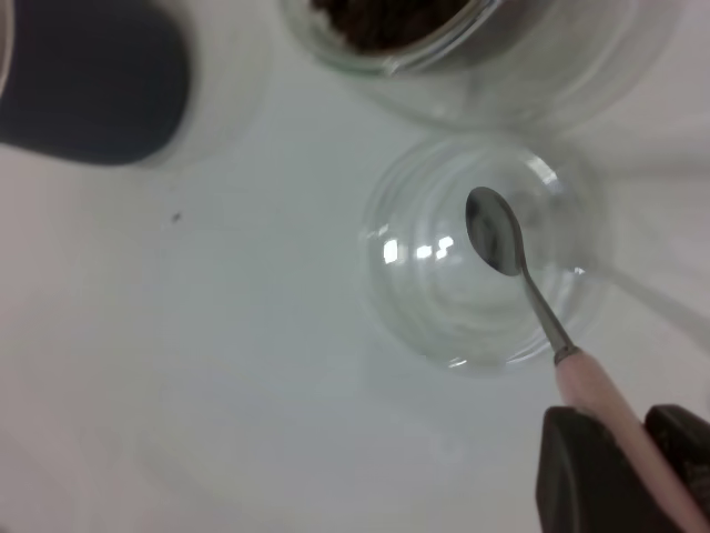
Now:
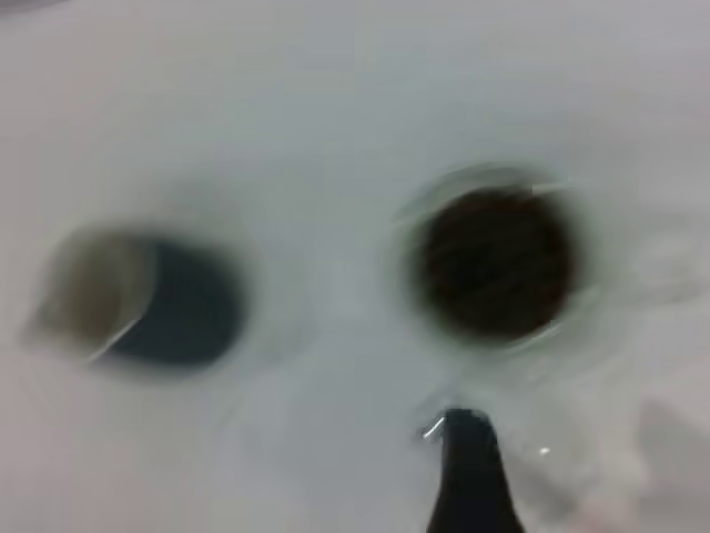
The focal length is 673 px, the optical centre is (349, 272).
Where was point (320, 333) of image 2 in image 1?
[257, 137]
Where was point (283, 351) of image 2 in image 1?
[222, 164]
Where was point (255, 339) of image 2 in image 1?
[194, 152]
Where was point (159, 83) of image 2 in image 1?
out of view
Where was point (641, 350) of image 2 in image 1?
[663, 113]
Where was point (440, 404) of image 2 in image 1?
[390, 219]
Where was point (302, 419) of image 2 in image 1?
[244, 246]
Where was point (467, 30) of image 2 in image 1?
out of view
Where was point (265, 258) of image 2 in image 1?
[198, 46]
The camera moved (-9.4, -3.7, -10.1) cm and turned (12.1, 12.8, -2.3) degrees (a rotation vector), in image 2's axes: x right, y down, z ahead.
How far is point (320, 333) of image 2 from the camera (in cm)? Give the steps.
Match in image 1: (257, 137)
Lens distortion: small
Corrected for the turn = (257, 137) rotated by (-12.1, -12.8, 2.3) degrees = (102, 271)
Parallax in x = 102 - 320 = -218 px
Pixels from centre = 102 - 349 = -247 px
Depth = (focal length × move right - pixels from centre × move ahead) / parallax = (673 × (-9.4) - (-247) × (-10.1)) / (-218) = (-6326.2 - 2494.7) / (-218) = -8820.9 / (-218) = 40.5 cm
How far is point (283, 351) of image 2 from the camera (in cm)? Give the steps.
Match in image 1: (222, 164)
Lens distortion: small
Corrected for the turn = (222, 164) rotated by (-12.1, -12.8, 2.3) degrees = (61, 297)
Parallax in x = 61 - 283 = -222 px
Pixels from centre = 61 - 349 = -288 px
Depth = (focal length × move right - pixels from centre × move ahead) / parallax = (673 × (-9.4) - (-288) × (-10.1)) / (-222) = (-6326.2 - 2908.8) / (-222) = -9235 / (-222) = 41.6 cm
